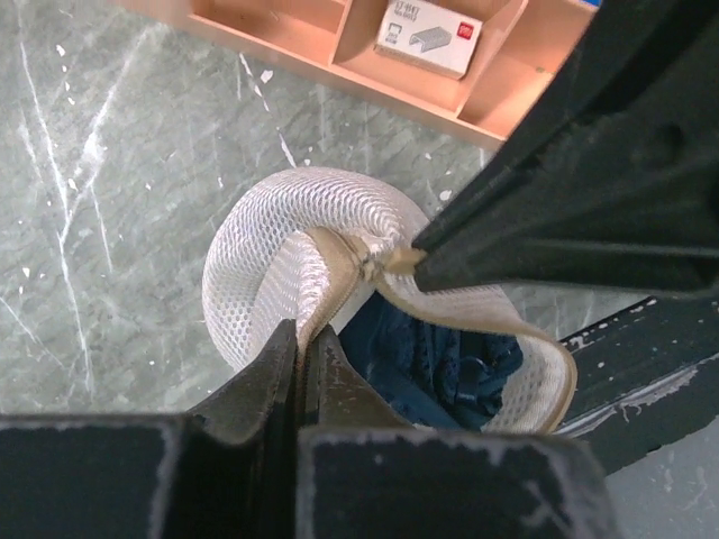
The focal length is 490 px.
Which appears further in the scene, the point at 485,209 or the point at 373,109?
the point at 373,109

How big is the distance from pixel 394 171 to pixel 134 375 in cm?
22.8

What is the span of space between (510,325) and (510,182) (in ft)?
0.182

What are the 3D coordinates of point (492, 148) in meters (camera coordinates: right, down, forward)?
(0.086, -0.079, 0.321)

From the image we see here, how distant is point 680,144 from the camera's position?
9.0 centimetres

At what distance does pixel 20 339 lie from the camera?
12.37 inches

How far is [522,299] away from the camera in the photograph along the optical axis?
354 mm

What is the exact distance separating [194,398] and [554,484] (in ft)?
1.112

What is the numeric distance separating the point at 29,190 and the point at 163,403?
16.8 cm

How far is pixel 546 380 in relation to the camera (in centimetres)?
18.3

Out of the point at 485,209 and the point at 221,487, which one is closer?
the point at 221,487

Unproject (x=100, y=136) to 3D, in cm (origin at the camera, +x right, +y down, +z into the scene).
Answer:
(-16.7, -8.6, 30.1)

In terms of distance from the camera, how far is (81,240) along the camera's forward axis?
1.015ft

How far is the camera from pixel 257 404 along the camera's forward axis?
82 mm

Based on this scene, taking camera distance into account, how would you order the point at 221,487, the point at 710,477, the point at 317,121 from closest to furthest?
the point at 221,487 → the point at 317,121 → the point at 710,477

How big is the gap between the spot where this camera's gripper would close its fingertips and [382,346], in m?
0.048

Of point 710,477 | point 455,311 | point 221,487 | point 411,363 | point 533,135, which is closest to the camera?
point 221,487

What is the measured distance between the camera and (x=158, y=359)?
328 mm

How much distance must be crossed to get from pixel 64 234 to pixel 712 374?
0.476 m

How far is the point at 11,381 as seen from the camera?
318 mm

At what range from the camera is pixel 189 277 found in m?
0.322

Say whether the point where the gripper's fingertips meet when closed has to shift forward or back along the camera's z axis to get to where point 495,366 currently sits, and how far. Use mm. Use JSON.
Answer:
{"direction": "forward", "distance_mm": 49}

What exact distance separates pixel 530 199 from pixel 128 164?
0.272 m

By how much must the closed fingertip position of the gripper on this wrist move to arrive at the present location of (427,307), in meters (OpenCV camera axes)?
(0.036, -0.007, 0.004)

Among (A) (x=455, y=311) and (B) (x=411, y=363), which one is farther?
(B) (x=411, y=363)

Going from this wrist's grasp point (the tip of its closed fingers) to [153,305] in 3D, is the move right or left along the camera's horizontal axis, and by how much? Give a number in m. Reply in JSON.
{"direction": "left", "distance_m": 0.125}

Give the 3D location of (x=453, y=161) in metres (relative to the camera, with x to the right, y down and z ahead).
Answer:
(0.063, -0.073, 0.333)
